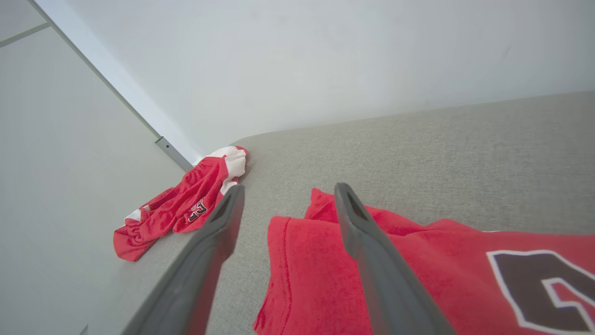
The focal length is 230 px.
In this image, the depth of the point at (x=121, y=13) is roughly 26.1 in.
Measured from the camera, the farther of the point at (x=99, y=84) and the dark number shows at pixel (x=534, y=274) is the point at (x=99, y=84).
The dark number shows at pixel (x=534, y=274) and the point at (x=551, y=131) sit about 6.5 in from each other.
